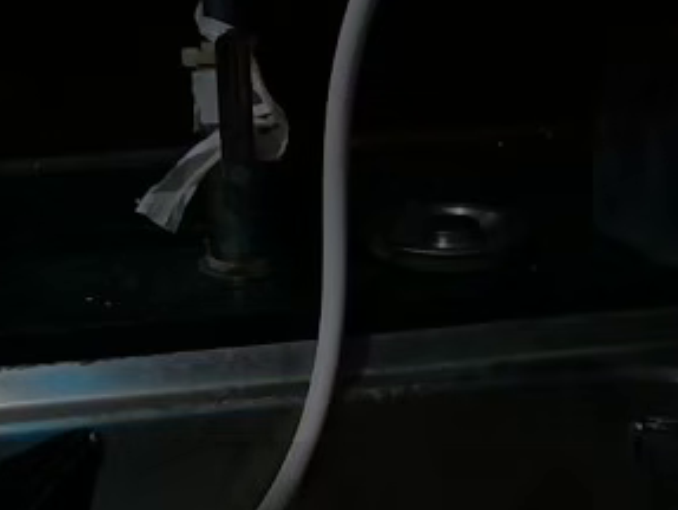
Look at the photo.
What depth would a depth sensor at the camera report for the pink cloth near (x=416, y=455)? I can't spot any pink cloth.
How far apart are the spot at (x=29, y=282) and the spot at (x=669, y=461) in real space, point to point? My estimate is 40.1 cm.
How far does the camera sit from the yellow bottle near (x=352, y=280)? No yellow bottle in view, so I can't say.
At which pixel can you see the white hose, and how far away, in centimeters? (x=339, y=237), 40.0 cm
